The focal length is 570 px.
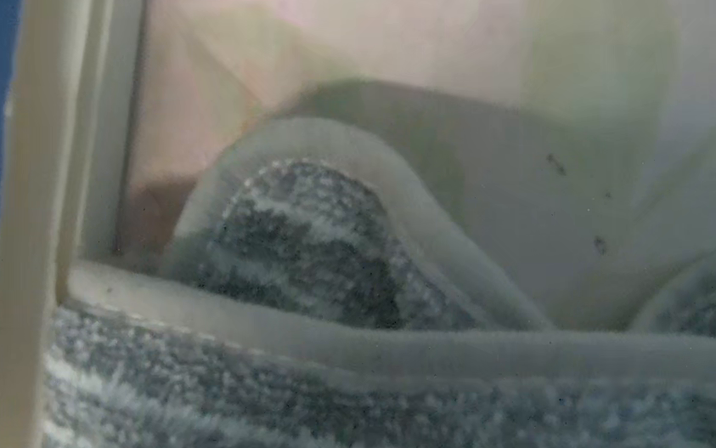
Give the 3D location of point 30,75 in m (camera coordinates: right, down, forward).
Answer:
(-0.060, -0.025, 0.104)

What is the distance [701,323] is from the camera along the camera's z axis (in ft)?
0.350

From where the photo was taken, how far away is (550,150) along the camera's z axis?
107 mm

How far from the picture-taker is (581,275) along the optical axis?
11.1 centimetres

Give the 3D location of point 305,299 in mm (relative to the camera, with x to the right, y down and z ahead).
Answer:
(-10, 13, 103)

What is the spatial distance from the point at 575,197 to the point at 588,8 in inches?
1.18

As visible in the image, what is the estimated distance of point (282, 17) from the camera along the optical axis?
10.5cm

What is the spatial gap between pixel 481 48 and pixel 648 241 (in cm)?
4.5

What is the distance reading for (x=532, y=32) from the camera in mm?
104

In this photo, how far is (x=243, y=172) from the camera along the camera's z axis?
10.4 centimetres

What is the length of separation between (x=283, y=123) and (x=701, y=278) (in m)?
0.081

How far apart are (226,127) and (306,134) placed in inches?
0.62

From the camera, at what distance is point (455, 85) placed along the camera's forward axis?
0.348 feet

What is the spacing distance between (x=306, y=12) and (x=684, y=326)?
86 millimetres

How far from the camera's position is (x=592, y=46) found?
10.5 centimetres

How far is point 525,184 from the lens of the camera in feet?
0.355

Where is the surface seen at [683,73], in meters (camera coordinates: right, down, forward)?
(0.056, -0.023, 0.105)

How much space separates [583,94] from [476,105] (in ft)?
0.060
